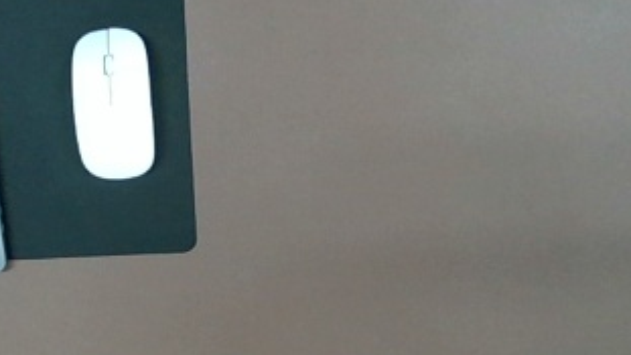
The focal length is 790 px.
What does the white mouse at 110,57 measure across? About 5.9 cm.
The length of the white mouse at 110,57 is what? About 11.3 cm.
